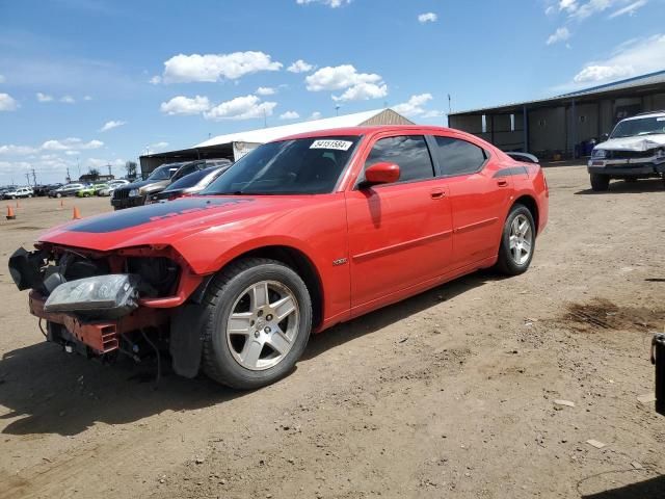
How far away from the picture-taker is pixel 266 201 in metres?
3.53

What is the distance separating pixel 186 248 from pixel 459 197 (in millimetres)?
2605

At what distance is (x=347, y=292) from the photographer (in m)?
3.61

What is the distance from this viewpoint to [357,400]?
297 centimetres

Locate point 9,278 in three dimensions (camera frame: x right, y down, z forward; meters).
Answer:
(-4.73, 0.42, 7.50)

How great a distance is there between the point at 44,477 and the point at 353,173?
2.62 meters

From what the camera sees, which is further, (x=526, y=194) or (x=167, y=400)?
(x=526, y=194)

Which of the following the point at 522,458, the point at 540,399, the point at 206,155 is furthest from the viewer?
the point at 206,155

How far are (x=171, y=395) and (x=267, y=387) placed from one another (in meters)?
0.60

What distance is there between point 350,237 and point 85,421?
78.4 inches

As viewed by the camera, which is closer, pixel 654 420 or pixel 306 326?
pixel 654 420

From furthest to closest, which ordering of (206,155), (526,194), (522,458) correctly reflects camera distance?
(206,155)
(526,194)
(522,458)

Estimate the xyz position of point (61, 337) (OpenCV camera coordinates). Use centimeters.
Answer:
(-172, 56, 324)

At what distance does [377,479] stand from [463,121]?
3977cm

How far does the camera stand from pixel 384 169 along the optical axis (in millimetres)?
3584

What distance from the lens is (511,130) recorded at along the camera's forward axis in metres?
40.3

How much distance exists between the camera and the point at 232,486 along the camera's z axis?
7.48ft

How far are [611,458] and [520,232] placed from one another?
11.3 ft

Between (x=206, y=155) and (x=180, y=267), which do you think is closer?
(x=180, y=267)

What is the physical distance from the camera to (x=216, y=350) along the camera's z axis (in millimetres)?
2906

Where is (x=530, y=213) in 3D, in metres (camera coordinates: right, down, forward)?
(2.16, -0.39, 5.59)

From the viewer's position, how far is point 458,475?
7.34ft

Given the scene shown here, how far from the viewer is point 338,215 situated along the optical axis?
11.6ft
